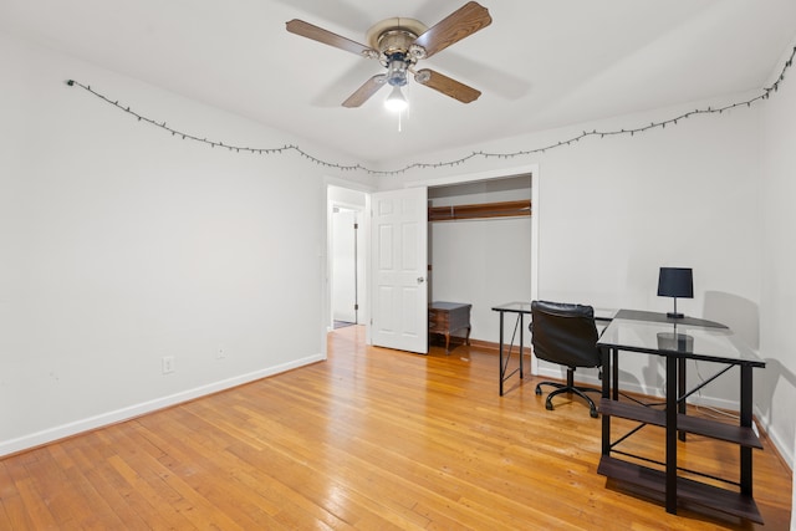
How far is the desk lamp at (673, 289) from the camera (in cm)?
270.7
